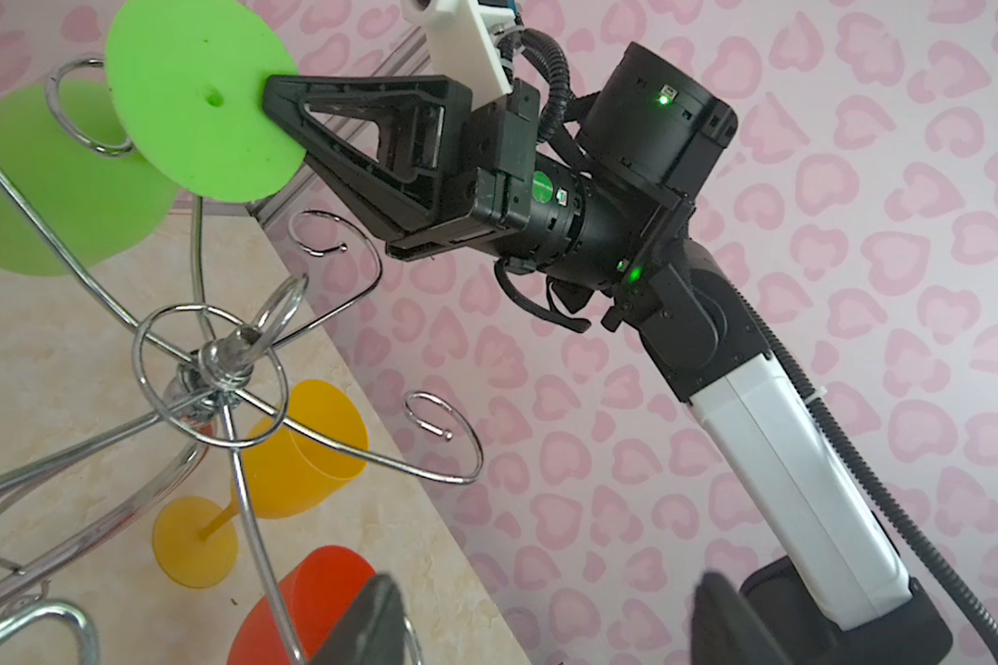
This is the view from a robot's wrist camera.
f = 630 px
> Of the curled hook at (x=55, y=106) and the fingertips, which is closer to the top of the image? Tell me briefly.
The curled hook at (x=55, y=106) is nearer the top of the image than the fingertips.
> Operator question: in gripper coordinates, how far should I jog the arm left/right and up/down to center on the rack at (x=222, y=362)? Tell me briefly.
Go 10.9 centimeters to the left and 4.1 centimeters down.
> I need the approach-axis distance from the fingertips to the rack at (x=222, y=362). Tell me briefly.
11.8 centimeters forward.
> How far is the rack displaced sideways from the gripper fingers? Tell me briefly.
Roughly 10.9 centimeters to the left for the rack.
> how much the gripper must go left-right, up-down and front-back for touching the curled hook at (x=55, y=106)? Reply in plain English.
17.5 centimeters to the left, 3.0 centimeters up and 16.7 centimeters forward, gripper frame.
